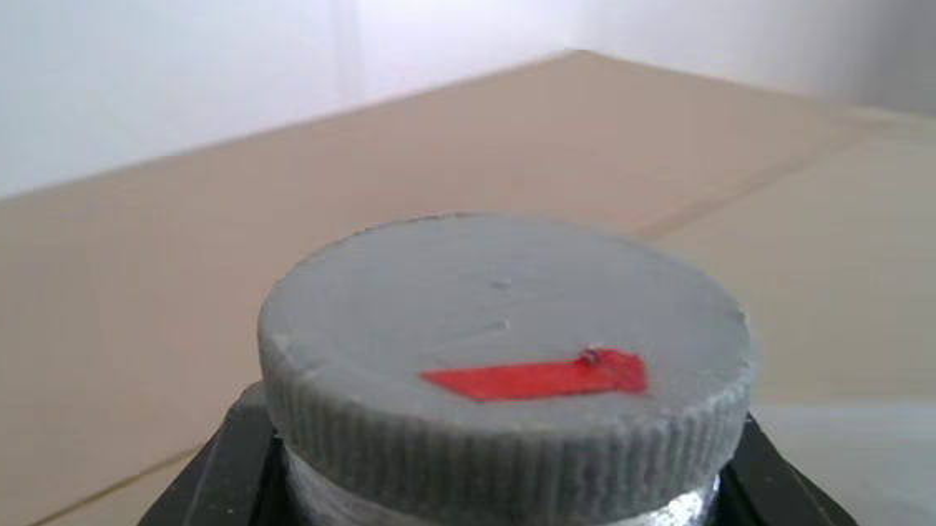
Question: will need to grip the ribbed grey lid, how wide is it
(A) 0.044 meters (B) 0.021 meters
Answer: A

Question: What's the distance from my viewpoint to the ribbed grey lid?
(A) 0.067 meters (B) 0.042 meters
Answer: A

